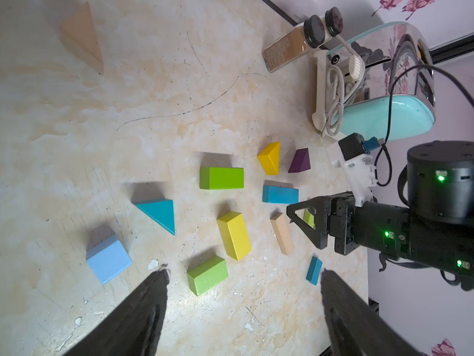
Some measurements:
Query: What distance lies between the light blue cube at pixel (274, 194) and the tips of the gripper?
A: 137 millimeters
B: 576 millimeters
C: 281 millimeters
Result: C
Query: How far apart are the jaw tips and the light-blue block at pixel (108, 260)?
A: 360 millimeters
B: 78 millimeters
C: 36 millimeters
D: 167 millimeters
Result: D
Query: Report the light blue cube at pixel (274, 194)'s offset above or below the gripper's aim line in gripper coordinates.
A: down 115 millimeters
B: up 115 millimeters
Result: A
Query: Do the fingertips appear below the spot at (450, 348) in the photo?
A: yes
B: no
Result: B
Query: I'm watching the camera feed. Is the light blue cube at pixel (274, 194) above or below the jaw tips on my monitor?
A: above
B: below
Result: A
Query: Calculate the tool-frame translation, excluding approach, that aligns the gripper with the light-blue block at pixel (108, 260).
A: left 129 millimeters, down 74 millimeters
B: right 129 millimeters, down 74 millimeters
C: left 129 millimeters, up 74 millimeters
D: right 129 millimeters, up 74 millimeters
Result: A
